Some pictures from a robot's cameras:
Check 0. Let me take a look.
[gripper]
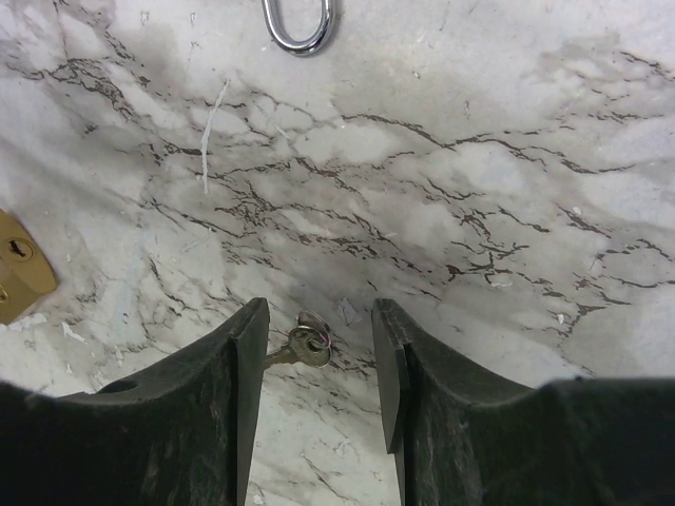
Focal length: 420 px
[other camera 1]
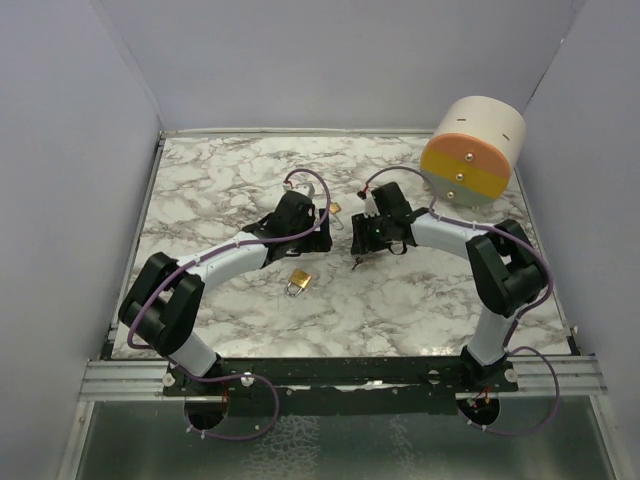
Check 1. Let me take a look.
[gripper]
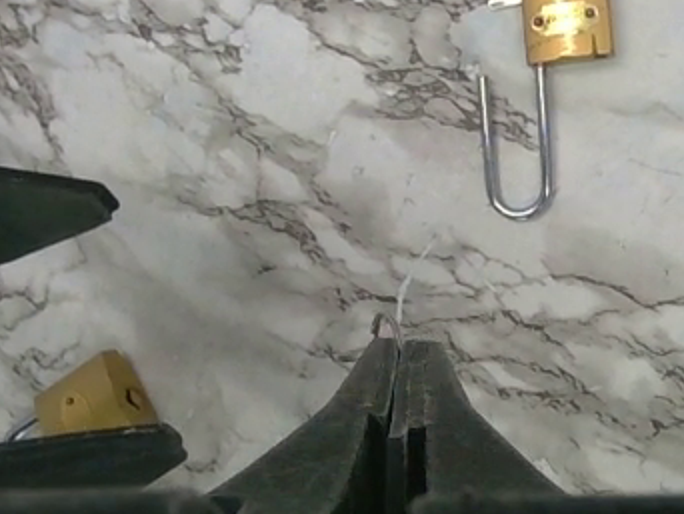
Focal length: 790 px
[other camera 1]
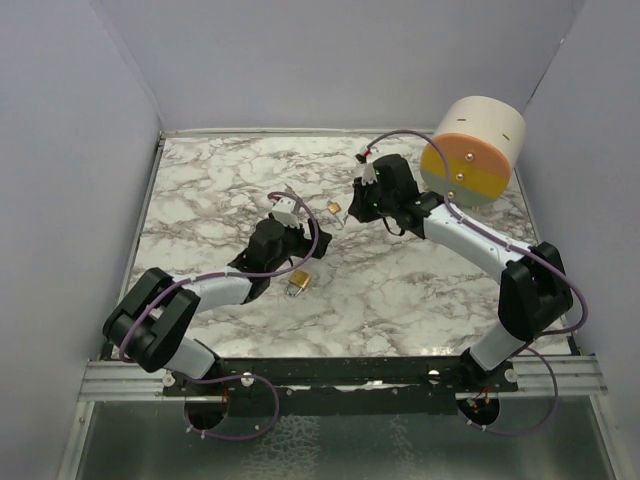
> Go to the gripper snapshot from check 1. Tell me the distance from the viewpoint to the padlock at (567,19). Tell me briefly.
26.0 cm from the camera.
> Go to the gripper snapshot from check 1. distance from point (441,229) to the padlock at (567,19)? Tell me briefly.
Somewhere around 8.6 cm.
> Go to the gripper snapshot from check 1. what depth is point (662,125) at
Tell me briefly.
Roughly 26.0 cm.
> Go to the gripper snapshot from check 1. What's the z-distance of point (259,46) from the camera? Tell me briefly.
31.6 cm, roughly.
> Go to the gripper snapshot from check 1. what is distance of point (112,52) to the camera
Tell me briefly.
Close to 34.1 cm.
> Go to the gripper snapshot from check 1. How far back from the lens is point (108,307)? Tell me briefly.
Roughly 34.0 cm.
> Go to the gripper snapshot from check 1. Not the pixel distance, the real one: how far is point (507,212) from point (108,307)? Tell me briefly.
Roughly 17.1 cm in a straight line.
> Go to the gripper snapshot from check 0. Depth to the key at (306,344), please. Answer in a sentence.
The depth is 16.7 cm.
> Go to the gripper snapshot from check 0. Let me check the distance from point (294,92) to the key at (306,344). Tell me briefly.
9.5 cm
